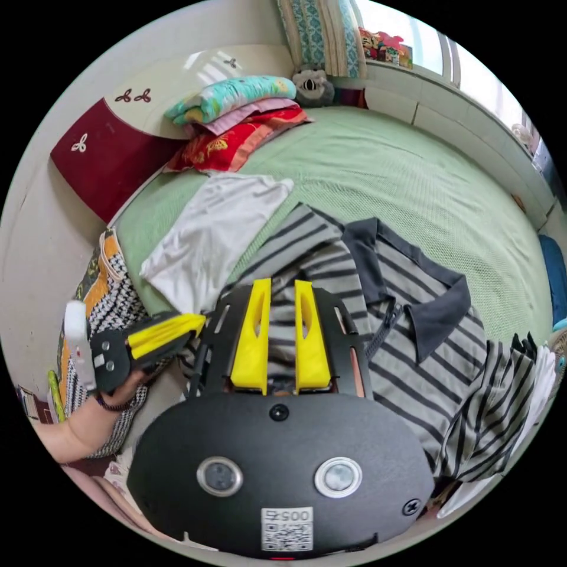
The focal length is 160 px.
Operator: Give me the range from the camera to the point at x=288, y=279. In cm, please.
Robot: Approximately 30.5 centimetres.
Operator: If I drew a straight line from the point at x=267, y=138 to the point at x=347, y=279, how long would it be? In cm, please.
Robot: Approximately 73.7 centimetres.
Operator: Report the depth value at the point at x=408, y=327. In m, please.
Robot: Approximately 0.242 metres.
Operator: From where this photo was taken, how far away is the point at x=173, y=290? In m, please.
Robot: Approximately 0.353 metres.
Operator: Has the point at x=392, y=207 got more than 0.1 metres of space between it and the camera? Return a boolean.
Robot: True
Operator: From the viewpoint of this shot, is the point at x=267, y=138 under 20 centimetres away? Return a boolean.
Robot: False
